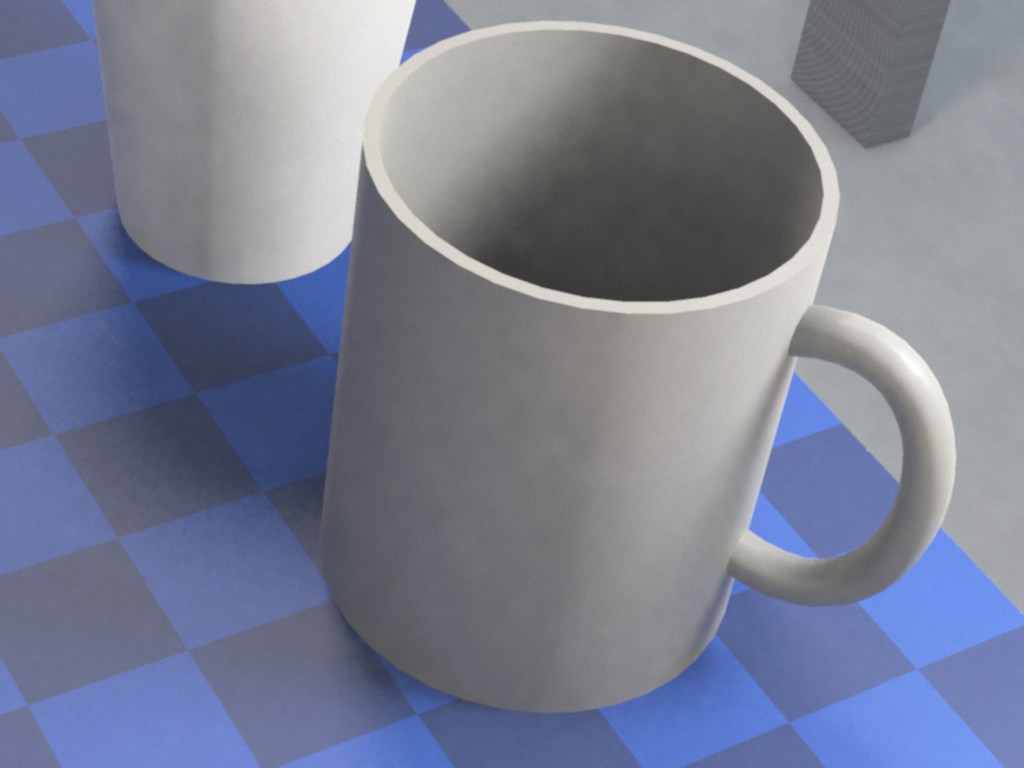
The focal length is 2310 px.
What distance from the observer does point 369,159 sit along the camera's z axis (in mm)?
422

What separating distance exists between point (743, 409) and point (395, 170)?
86 millimetres

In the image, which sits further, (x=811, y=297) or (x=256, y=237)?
(x=256, y=237)

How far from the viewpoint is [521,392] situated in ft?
1.357

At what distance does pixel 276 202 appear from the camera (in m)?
0.539

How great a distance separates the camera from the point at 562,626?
0.453 metres

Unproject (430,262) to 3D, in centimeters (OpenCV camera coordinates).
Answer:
(-1.4, -2.1, 40.7)

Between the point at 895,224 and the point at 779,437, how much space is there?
1613 millimetres

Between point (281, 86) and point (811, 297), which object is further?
point (281, 86)

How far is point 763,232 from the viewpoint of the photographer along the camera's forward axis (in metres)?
0.467

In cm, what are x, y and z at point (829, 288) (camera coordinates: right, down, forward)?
(28.0, -8.4, 203.8)

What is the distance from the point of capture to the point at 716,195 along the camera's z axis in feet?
1.561

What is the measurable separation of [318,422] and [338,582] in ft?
0.182

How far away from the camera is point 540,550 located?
43.8 centimetres

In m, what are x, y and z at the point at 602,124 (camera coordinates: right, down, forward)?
(0.019, -0.054, 0.478)

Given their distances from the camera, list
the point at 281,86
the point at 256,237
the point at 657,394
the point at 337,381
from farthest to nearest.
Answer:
the point at 256,237 → the point at 281,86 → the point at 337,381 → the point at 657,394

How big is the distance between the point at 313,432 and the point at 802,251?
0.147m

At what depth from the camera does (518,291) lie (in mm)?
400

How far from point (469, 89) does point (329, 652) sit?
0.118 m

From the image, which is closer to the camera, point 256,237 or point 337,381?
point 337,381

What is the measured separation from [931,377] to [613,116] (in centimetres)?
9.2

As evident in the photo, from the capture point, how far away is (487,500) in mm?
433

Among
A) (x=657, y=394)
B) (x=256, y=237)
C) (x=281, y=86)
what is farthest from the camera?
(x=256, y=237)
